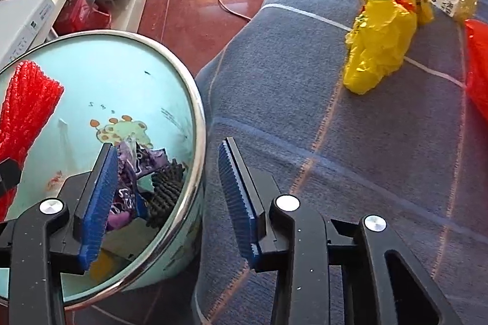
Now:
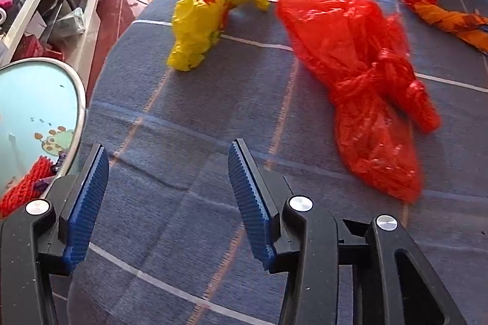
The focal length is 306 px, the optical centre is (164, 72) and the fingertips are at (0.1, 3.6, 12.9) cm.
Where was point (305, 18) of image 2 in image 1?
out of view
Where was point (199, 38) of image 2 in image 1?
[398, 57]
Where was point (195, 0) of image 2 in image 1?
[396, 5]
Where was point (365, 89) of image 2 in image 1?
out of view
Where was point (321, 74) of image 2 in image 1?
out of view
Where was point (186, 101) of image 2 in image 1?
[364, 140]
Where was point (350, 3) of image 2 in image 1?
out of view
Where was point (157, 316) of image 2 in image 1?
out of view
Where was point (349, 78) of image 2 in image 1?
out of view
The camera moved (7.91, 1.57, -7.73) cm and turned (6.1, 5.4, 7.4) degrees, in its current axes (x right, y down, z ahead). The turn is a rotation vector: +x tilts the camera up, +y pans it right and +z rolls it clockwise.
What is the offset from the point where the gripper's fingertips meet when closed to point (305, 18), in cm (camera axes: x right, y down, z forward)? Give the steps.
Same point in image 1: out of view, so can't triangulate
Estimated depth ≈ 19.0 cm
Right of the camera ≈ 9.6 cm
Down from the camera ≈ -3.7 cm
From the fingertips = (right, down, depth) − fingertips = (9.6, -3.7, 19.0) − (0.1, 3.6, 12.9) = (9.5, -7.3, 6.1) cm
Is that point where the fingertips would close? no
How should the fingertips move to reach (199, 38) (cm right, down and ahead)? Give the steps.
Same point in image 1: (398, 57)
Lens distortion: too large to triangulate
Estimated depth ≈ 20.7 cm
Right of the camera = (x − centre x) × depth / focal length = (199 − 164) × 20.7 / 306 = 2.4 cm
Down from the camera = (y − centre y) × depth / focal length = (38 − 72) × 20.7 / 306 = -2.3 cm
From the fingertips = (right, down, depth) − fingertips = (2.4, -2.3, 20.7) − (0.1, 3.6, 12.9) = (2.3, -5.9, 7.8) cm
Is that point where the fingertips would close? no
